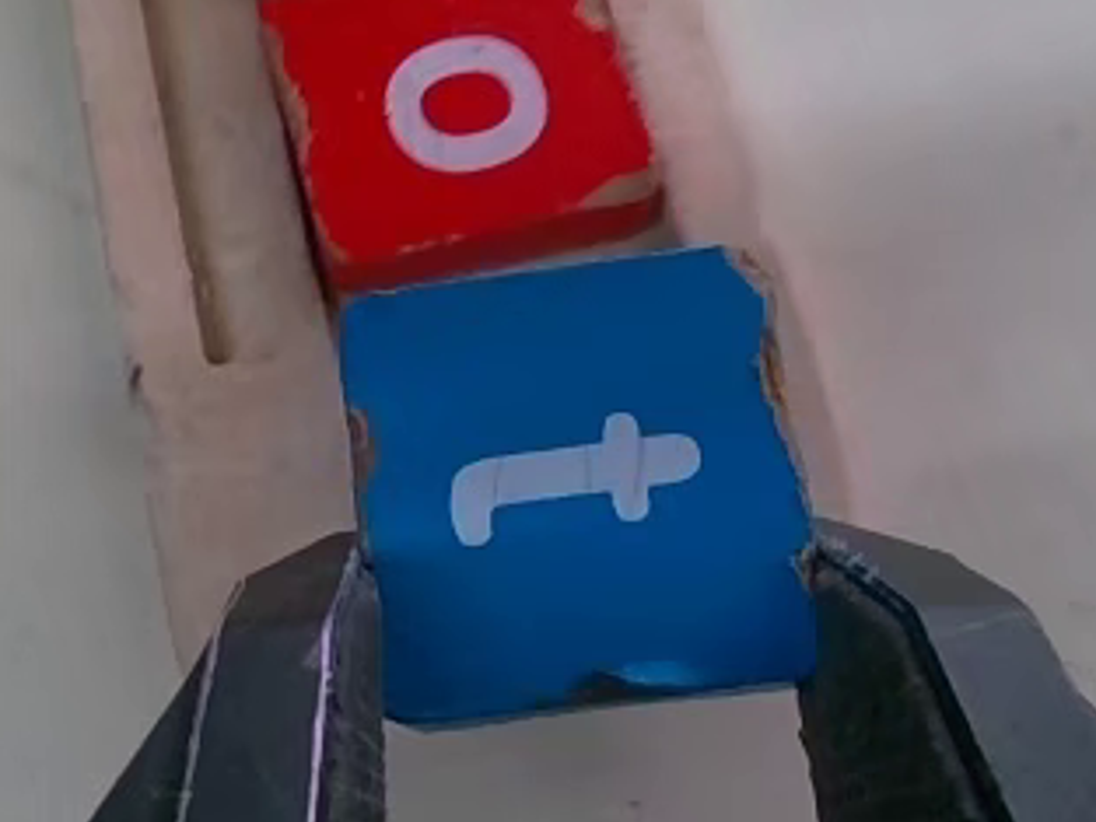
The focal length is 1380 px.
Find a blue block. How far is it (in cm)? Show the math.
Location: (586, 501)
Edge pixels: (361, 515), (788, 459)
Apparent size = √((788 - 361)² + (515 - 459)²) = 431 px
Actual size ≈ 3.0 cm
Distance from the camera = focal length × actual size / apparent size = 1380 × 3.0 / 431 = 9.6 cm
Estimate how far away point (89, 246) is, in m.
0.134
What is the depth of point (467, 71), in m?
0.125
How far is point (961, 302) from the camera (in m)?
0.126
